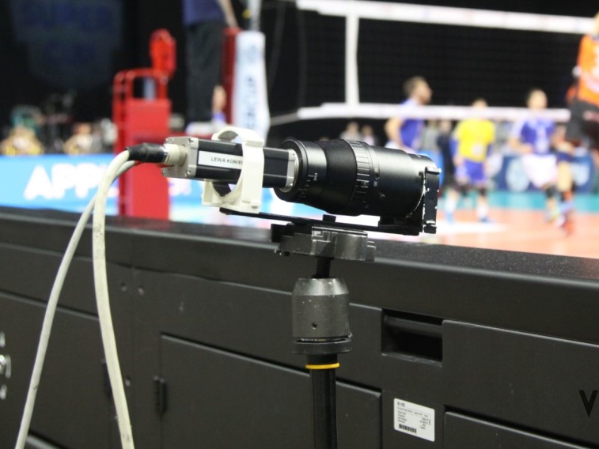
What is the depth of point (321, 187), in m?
0.956
